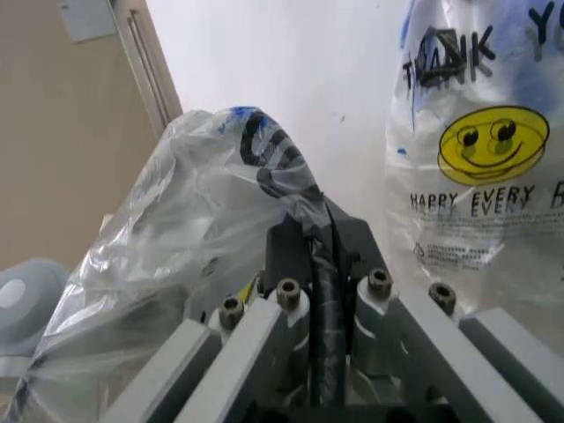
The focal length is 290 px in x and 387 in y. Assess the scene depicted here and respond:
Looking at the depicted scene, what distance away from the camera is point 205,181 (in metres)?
0.150

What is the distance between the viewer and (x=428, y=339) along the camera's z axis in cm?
6.8

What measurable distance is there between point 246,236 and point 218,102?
2.275ft

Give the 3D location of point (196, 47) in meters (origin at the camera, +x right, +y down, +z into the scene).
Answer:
(-0.220, -0.338, 0.768)

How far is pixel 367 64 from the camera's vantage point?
18.80 inches

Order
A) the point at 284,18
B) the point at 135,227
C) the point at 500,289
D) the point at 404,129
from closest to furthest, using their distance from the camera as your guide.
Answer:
the point at 135,227 < the point at 500,289 < the point at 404,129 < the point at 284,18

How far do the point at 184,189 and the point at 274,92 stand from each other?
0.520 metres

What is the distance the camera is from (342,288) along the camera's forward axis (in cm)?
10.6

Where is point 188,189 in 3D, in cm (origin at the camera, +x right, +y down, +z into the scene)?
(-4.9, -1.0, 15.4)

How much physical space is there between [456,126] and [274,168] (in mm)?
329

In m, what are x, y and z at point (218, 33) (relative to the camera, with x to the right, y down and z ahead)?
(-0.145, -0.329, 0.691)

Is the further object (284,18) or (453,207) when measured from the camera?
(284,18)

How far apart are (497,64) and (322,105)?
0.294m

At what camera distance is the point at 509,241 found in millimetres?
359

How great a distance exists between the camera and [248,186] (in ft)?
0.452

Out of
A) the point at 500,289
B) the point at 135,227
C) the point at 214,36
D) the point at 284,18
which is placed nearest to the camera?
the point at 135,227

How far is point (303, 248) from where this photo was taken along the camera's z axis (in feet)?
0.366

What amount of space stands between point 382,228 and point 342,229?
0.472 metres

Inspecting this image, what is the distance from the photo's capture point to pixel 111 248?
16.8cm

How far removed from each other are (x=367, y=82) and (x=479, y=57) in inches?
7.05

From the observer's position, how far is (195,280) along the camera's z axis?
5.92 inches

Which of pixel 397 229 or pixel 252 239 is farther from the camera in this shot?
pixel 397 229

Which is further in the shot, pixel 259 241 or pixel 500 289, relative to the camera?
pixel 500 289
